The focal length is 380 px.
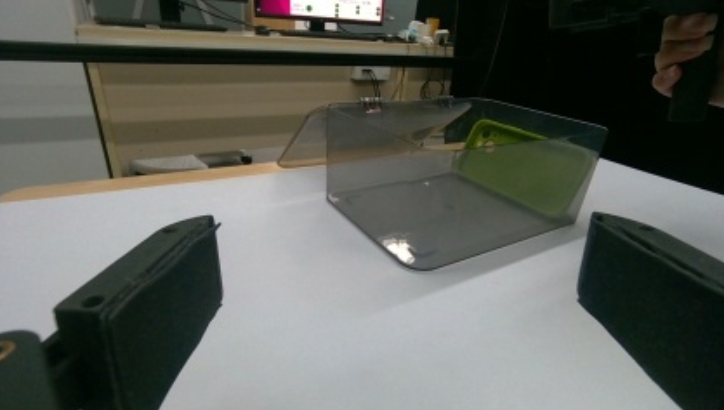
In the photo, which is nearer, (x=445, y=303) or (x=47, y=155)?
(x=445, y=303)

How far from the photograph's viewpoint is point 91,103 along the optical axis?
3.742ft

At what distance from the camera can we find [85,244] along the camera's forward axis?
29.4 centimetres

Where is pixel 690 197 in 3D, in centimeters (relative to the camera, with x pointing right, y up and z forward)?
(41.8, 1.0, 47.8)

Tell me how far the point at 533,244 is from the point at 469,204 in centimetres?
10.4

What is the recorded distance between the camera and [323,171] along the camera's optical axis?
18.93 inches

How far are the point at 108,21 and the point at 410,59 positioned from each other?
1.02 meters

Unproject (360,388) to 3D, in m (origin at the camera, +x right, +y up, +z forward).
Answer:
(-0.001, -0.094, 0.193)

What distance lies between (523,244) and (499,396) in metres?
0.18

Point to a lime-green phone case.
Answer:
(521,167)

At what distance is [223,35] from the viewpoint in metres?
1.26

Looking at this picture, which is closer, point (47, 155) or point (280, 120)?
point (47, 155)

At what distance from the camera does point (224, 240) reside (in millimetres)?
315

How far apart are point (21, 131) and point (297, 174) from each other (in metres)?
1.11

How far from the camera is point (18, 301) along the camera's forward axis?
0.760 ft

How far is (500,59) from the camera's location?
133.2 cm

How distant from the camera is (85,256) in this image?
0.28 m

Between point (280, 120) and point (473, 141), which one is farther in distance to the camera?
point (280, 120)
